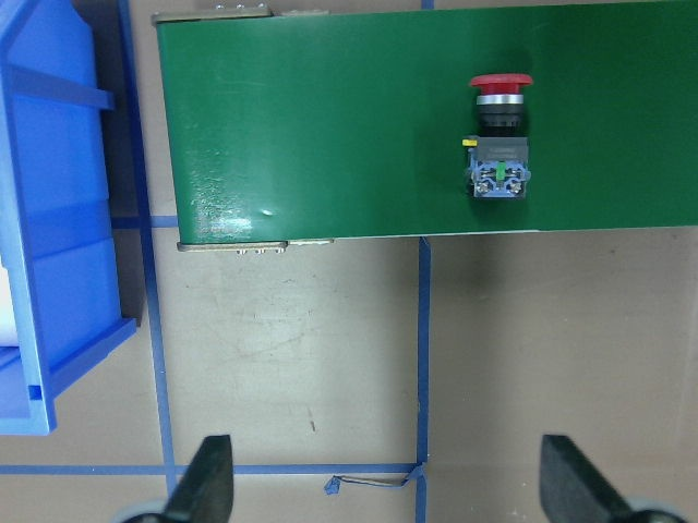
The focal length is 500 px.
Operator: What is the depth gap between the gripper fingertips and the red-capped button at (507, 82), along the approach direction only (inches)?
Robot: ~7.4 in
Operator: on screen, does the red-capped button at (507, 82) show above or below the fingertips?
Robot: above
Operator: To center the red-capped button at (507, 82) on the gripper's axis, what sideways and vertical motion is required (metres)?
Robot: right 0.090 m; up 0.158 m
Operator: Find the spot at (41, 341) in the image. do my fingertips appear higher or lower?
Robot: lower
